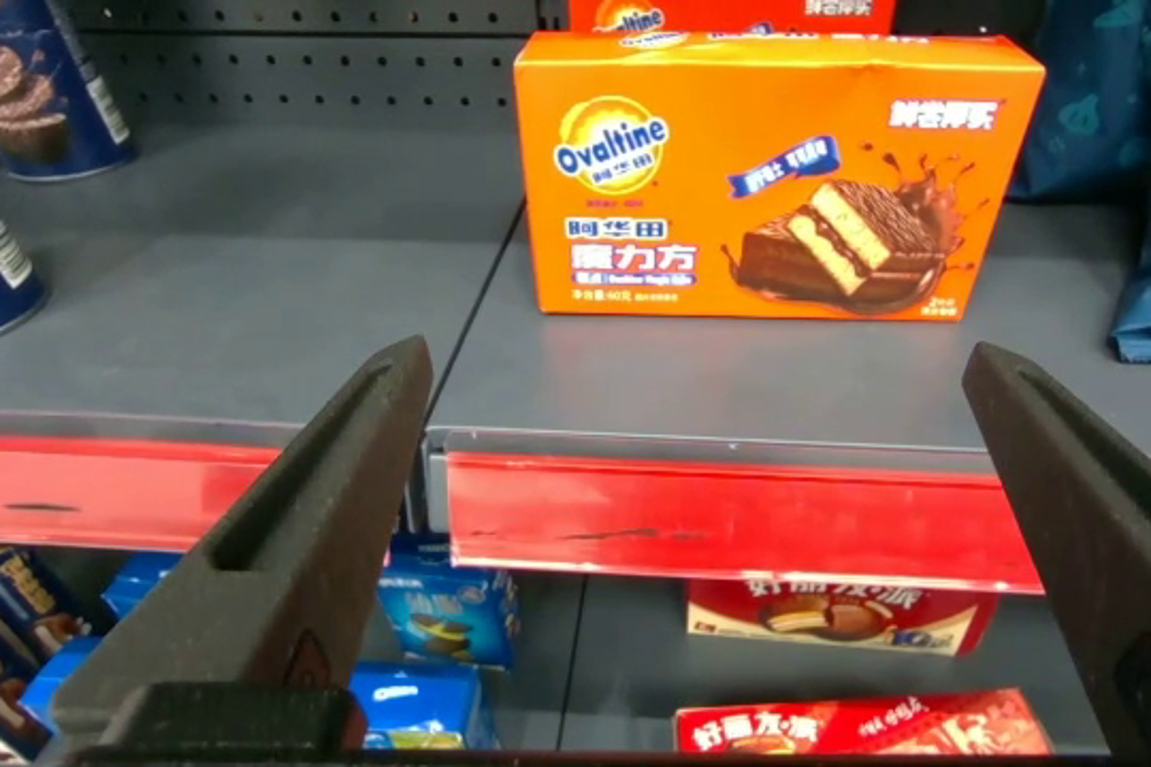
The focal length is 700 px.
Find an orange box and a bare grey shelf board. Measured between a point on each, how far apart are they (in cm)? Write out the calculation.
Orange box: pixel (768, 171), depth ≈ 26.1 cm
Bare grey shelf board: pixel (653, 670), depth ≈ 62.7 cm
Gap across the image ≈ 34.2 cm
Depth gap = 62.7 - 26.1 = 36.6 cm
Total distance = √(gap across the image² + depth gap²) = √(34.2² + 36.6²) = 50.1 cm
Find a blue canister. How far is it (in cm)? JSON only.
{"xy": [52, 124], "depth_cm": 37.3}
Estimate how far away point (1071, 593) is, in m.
0.092
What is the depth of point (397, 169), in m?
0.412
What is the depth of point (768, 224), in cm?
27.5
